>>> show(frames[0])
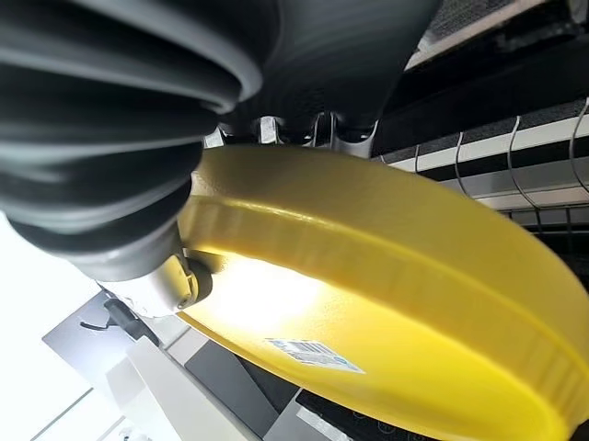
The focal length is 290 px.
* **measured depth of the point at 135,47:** 4.1 centimetres
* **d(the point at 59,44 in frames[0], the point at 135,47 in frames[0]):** 0.9 centimetres
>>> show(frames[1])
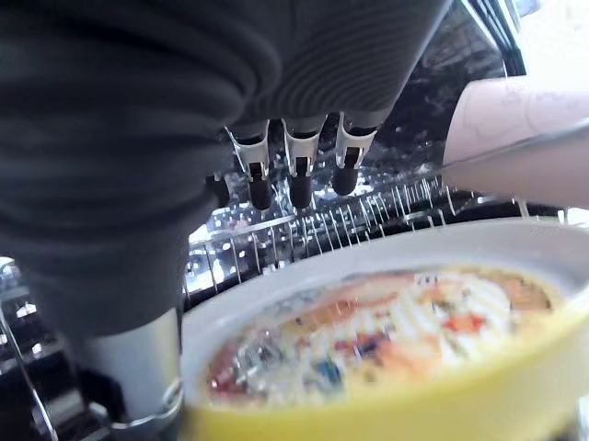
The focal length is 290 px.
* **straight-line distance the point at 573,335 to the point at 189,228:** 10.3 centimetres
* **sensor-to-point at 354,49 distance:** 6.9 centimetres
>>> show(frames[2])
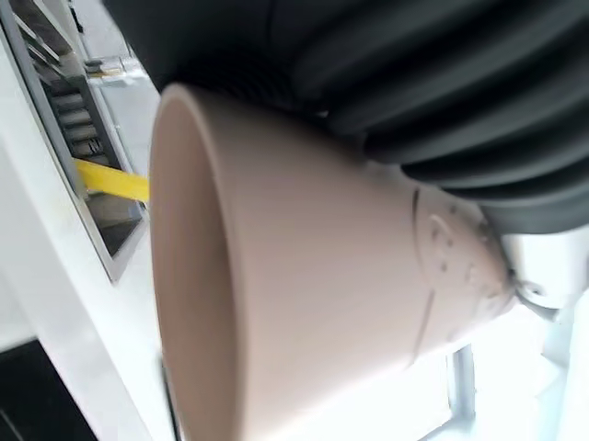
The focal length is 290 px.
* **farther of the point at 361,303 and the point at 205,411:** the point at 205,411
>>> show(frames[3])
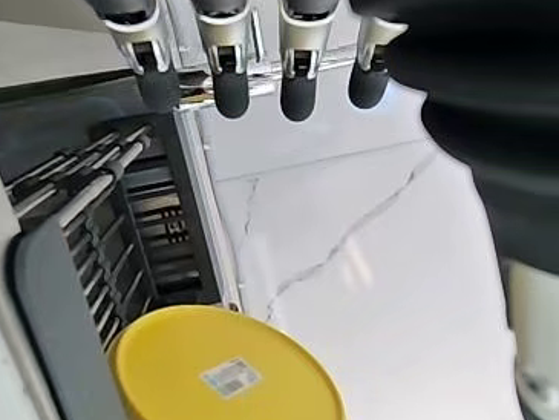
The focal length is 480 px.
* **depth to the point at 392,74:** 7.3 centimetres
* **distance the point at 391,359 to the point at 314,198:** 30.7 centimetres
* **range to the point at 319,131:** 62.5 centimetres
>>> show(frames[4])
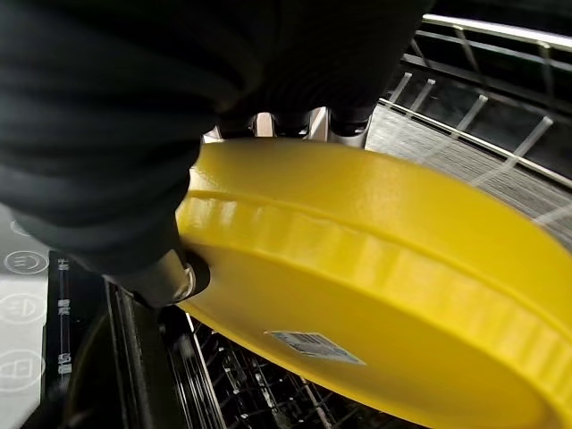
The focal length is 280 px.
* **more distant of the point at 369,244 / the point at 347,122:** the point at 347,122
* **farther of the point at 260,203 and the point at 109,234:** the point at 260,203
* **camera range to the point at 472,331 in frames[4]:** 6.7 centimetres
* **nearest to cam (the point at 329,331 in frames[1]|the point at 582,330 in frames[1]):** the point at 582,330 in frames[1]
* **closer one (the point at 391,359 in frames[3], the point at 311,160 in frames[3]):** the point at 311,160 in frames[3]
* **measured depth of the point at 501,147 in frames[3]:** 6.4 centimetres
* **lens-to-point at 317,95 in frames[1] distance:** 8.2 centimetres
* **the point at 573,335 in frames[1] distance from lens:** 7.6 centimetres
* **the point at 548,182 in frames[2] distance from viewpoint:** 6.8 centimetres
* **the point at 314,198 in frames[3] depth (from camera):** 66.0 centimetres
